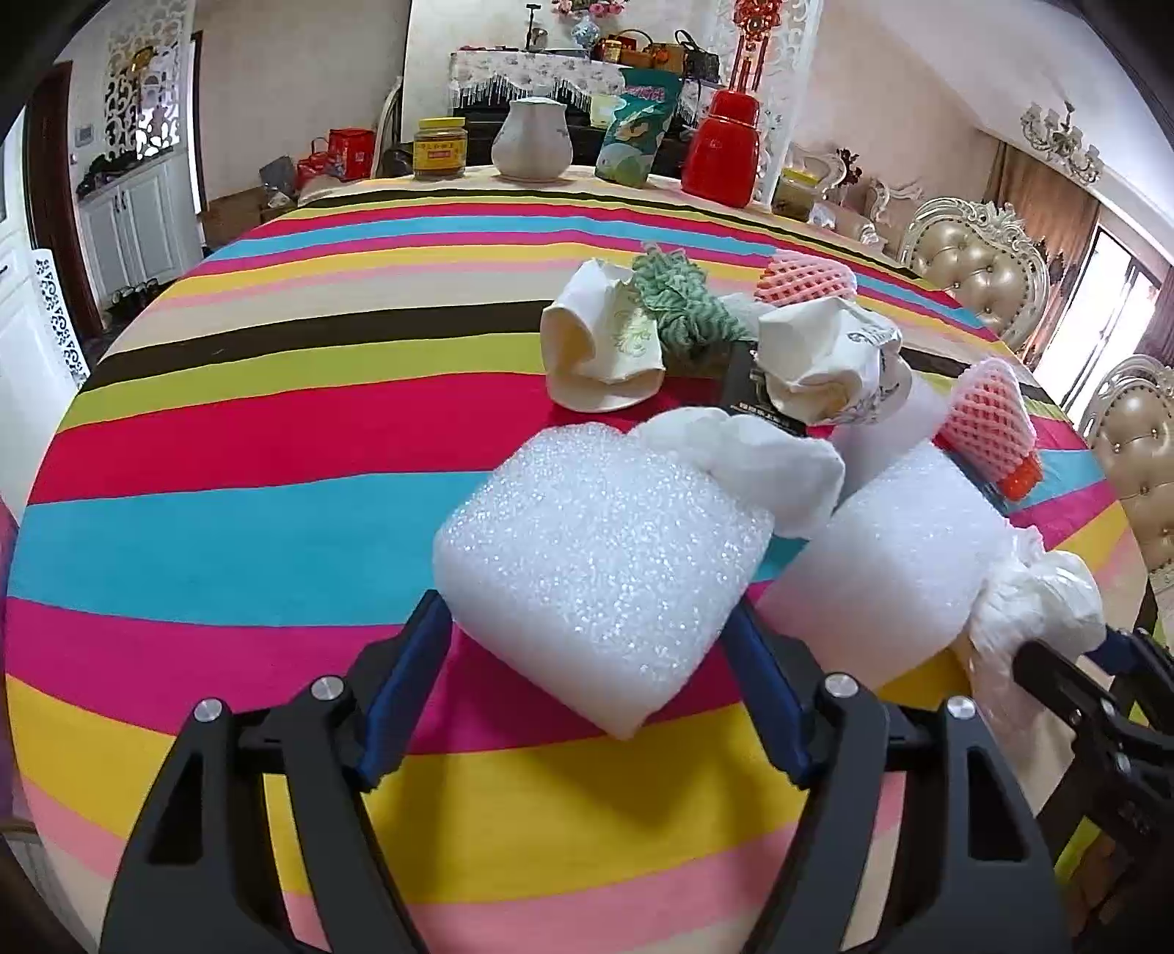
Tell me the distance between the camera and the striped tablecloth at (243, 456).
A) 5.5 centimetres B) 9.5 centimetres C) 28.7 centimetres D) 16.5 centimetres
D

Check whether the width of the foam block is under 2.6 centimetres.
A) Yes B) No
B

